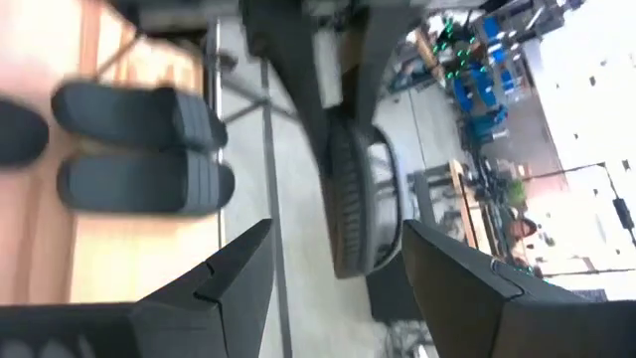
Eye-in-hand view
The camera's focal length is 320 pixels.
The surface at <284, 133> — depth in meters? 2.314 metres
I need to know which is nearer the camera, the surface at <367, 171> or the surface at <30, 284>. the surface at <367, 171>
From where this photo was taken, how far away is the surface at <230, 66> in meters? 0.691 metres
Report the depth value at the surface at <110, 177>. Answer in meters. 0.381 metres
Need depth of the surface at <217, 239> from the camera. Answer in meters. 0.521 metres
